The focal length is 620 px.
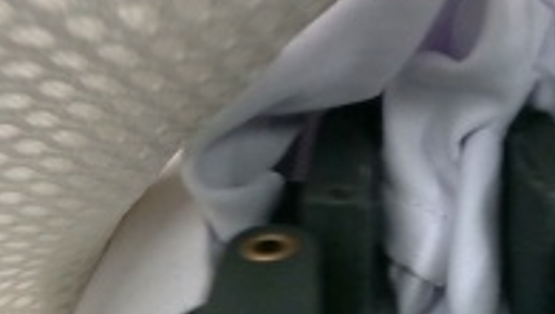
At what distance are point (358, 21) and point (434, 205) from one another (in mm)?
27

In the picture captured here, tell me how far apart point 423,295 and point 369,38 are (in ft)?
0.116

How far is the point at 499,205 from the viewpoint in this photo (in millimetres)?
80

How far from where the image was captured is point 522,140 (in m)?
0.080

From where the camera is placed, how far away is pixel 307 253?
0.068 metres

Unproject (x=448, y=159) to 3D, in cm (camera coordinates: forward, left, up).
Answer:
(8.2, -2.4, 0.0)

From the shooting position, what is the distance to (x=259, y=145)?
0.089m

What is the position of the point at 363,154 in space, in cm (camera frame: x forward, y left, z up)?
(8.1, -1.2, 0.0)

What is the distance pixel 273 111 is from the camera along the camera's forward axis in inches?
3.48

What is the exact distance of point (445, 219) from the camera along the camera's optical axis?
0.080 metres

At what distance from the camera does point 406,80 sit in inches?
3.42

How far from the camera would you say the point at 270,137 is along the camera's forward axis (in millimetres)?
90

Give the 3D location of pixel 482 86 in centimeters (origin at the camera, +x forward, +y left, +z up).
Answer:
(8.2, -2.9, 1.0)

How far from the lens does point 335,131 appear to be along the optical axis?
8.8 centimetres

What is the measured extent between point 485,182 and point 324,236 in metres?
0.024

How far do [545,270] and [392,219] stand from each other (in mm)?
21
